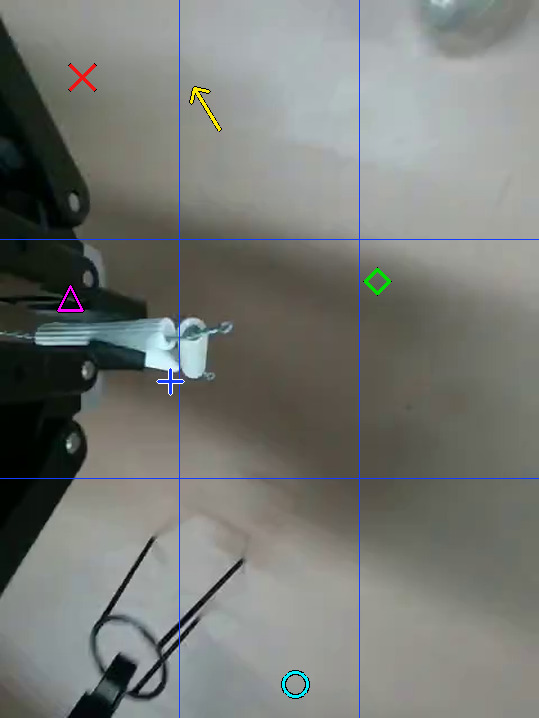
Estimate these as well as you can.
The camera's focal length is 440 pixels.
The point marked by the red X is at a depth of 442 millimeters.
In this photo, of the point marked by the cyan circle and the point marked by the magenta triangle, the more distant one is the point marked by the cyan circle.
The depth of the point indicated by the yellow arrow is 401 millimeters.
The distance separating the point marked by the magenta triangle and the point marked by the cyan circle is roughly 535 millimeters.
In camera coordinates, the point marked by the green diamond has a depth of 371 millimeters.
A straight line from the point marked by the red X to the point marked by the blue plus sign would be 325 millimeters long.
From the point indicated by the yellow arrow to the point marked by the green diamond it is 247 millimeters.
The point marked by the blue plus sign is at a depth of 470 millimeters.
